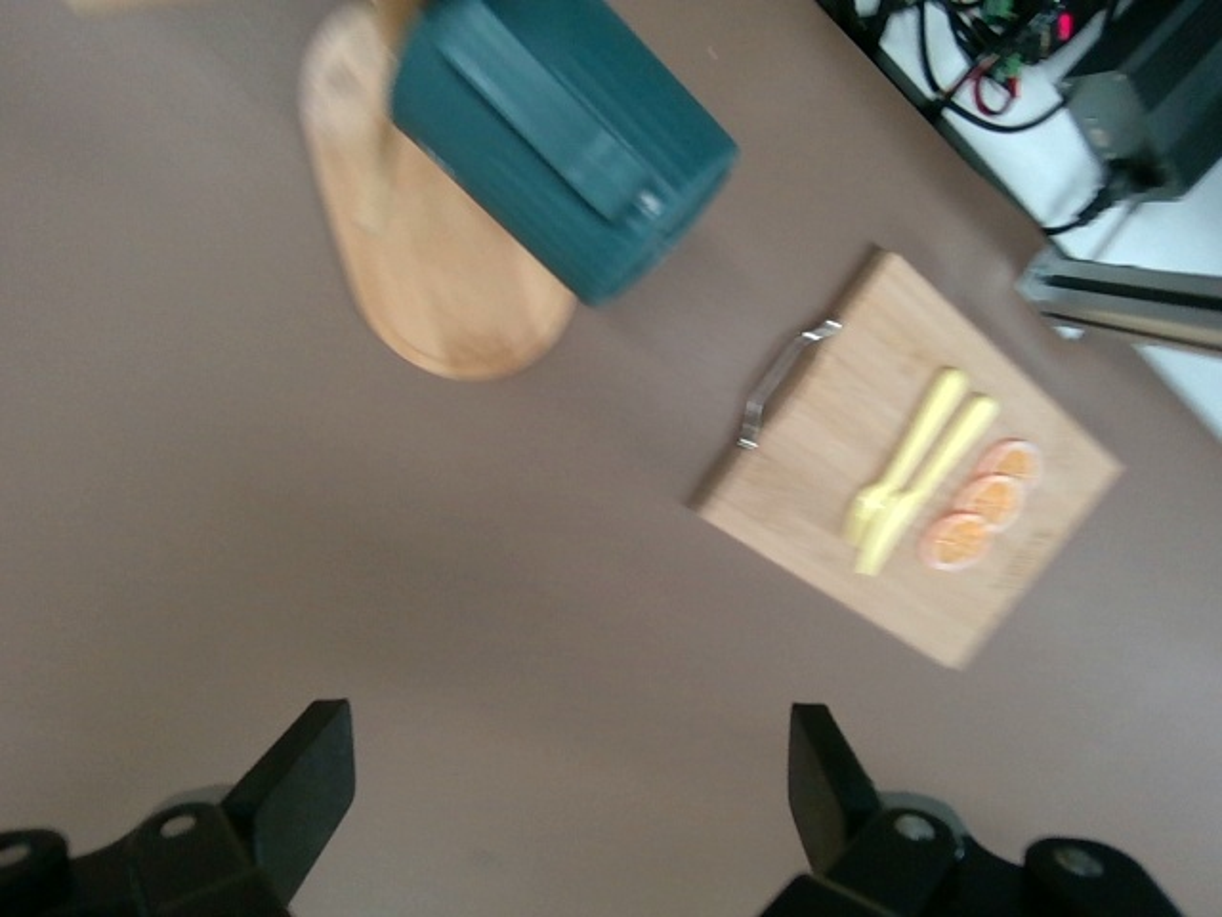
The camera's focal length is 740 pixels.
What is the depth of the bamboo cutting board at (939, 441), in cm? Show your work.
True size ≈ 23.6 cm
Edge pixels: (827, 591), (1003, 358)
Apparent size = √((1003 − 827)² + (591 − 358)²) = 292 px
Depth = focal length × true size ÷ apparent size = 740 × 23.6 ÷ 292 = 59.8 cm
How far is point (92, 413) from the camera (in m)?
0.444
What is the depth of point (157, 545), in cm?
48.0
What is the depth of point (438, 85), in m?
0.233
